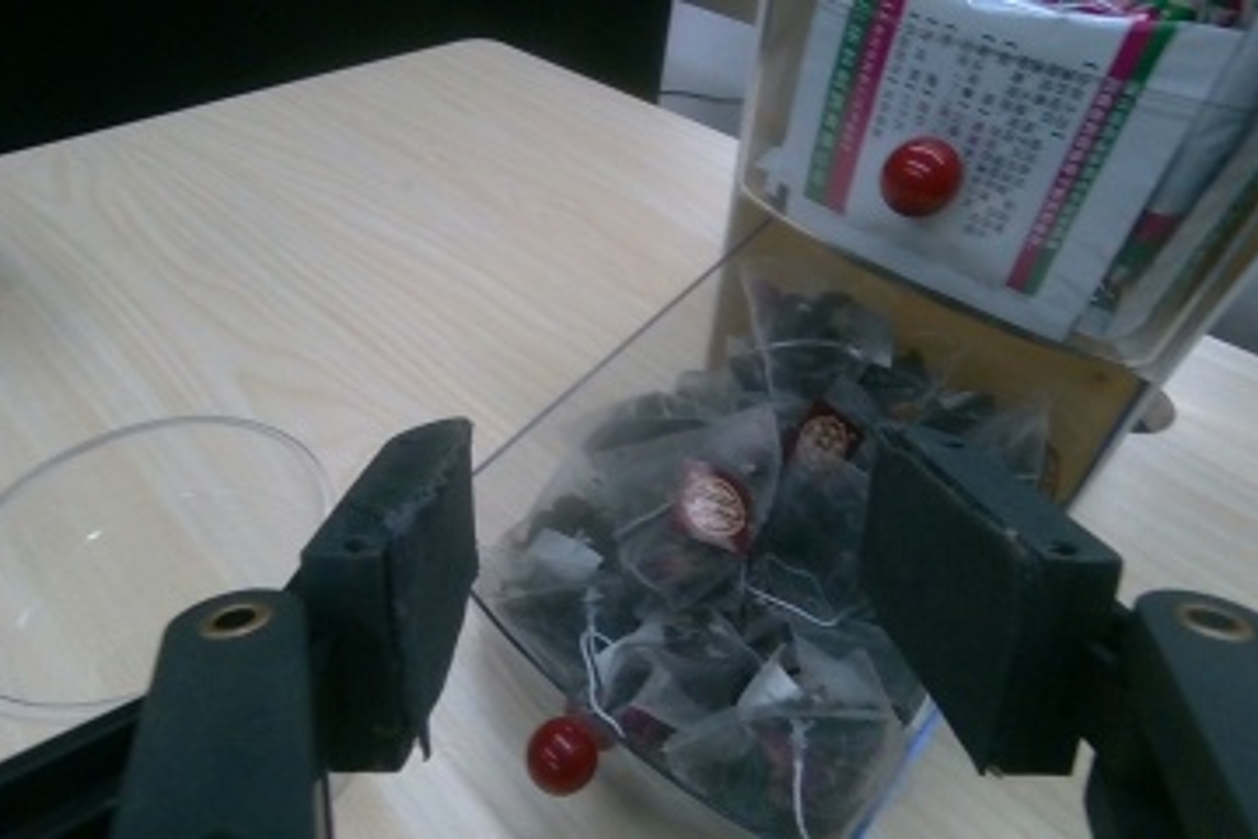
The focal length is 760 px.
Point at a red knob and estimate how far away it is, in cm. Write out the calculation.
Location: (560, 749)
Endpoints: (562, 718), (562, 795)
Apparent size = 795 − 718 = 77 px
Real size ≈ 1.7 cm
Distance = focal length × real size ÷ apparent size = 760 × 1.7 ÷ 77 = 16.8 cm
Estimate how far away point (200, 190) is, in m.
0.42
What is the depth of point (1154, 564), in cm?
26.5
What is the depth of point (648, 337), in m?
0.23
